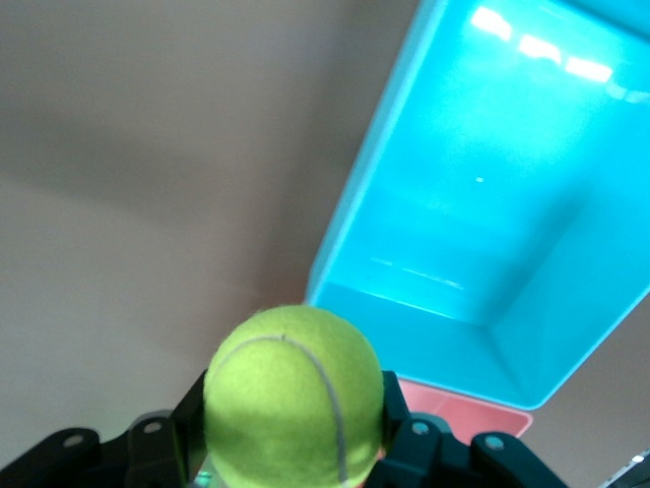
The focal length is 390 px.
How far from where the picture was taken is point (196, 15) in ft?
0.959

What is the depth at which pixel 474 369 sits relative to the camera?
38.0 cm

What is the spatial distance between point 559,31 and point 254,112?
9.79 inches

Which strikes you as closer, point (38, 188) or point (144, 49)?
point (144, 49)

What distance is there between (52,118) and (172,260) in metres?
0.159

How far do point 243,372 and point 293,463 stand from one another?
2.9 cm

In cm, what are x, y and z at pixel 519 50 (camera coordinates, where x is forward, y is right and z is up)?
(30.9, 15.2, 15.5)

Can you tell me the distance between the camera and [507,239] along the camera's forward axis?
39.1cm

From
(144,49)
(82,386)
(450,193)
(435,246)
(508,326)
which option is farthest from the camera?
(82,386)

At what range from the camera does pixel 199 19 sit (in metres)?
0.294

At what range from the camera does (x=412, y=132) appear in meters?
0.341

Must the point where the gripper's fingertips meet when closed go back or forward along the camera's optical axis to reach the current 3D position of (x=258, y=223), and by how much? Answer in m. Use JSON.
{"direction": "forward", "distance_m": 0.215}

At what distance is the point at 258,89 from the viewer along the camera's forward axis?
31.9cm

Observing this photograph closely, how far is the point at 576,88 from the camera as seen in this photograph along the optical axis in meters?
0.324

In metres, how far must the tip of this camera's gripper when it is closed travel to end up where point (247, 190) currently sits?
0.235

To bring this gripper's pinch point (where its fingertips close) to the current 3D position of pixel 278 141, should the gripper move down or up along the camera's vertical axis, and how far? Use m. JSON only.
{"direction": "up", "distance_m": 0.150}

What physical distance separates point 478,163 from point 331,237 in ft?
0.490

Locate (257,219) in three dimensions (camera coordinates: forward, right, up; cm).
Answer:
(37.6, -6.7, 2.5)

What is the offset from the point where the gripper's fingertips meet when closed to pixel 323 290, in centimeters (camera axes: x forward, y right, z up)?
(23.3, 0.7, 1.5)

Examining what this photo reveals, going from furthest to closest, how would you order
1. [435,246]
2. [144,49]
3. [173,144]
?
[435,246] > [173,144] > [144,49]

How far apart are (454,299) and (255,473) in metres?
0.350

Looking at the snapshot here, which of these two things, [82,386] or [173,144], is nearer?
[173,144]

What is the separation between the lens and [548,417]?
0.524 metres

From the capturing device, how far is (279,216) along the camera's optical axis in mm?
375

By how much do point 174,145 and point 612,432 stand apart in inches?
26.20

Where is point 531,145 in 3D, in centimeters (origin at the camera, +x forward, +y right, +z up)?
(34.6, 18.1, 8.8)

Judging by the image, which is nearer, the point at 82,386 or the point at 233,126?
the point at 233,126
